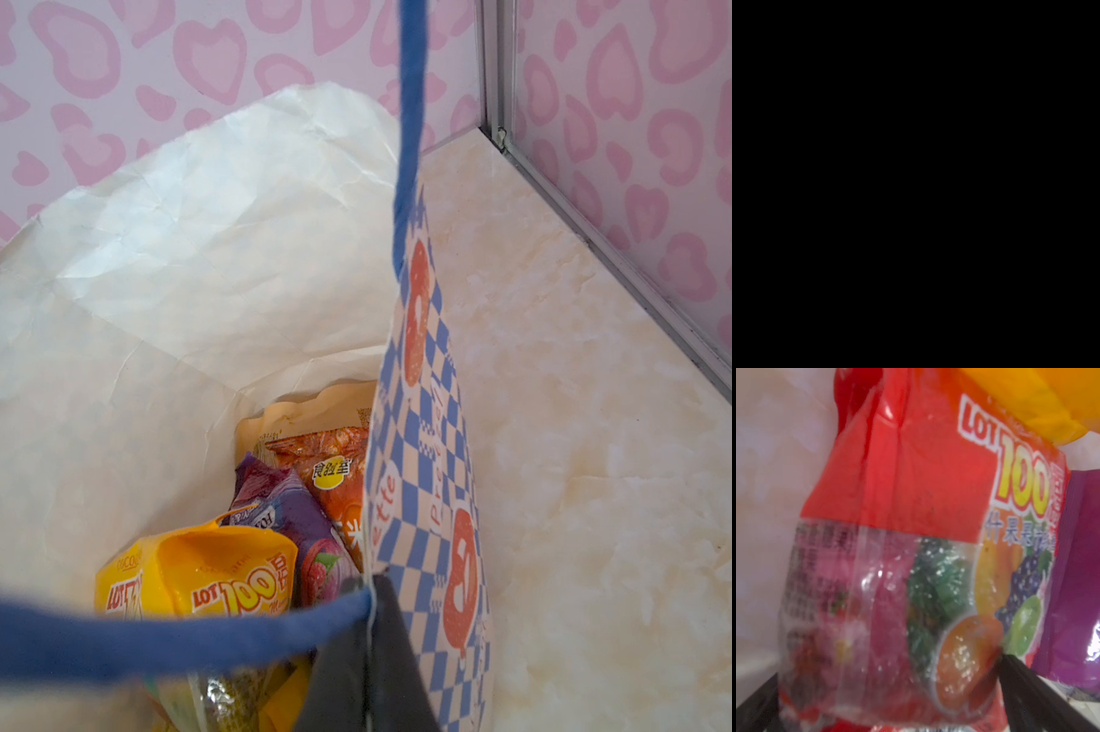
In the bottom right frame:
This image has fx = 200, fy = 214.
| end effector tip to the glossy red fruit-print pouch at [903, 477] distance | 7.8 centimeters |
